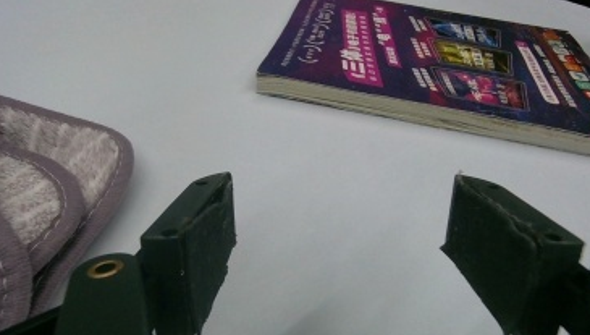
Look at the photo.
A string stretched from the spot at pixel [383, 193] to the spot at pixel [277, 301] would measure 80 mm.
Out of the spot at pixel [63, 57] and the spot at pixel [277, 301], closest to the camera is the spot at pixel [277, 301].
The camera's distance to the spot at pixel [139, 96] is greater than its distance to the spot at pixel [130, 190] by 53 mm.
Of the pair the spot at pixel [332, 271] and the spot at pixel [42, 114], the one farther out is the spot at pixel [42, 114].
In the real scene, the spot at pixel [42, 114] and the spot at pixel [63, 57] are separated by 92 mm, point to point.
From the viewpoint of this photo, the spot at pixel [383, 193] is 182 mm away.
